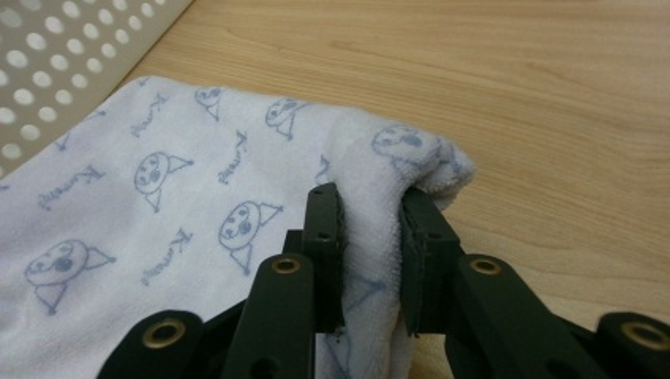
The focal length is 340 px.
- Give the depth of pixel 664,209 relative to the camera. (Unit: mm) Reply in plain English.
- Roughly 124 mm.
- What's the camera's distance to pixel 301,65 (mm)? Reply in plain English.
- Depth: 210 mm.
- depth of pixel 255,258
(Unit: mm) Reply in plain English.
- Pixel 255,258 sits about 104 mm away.
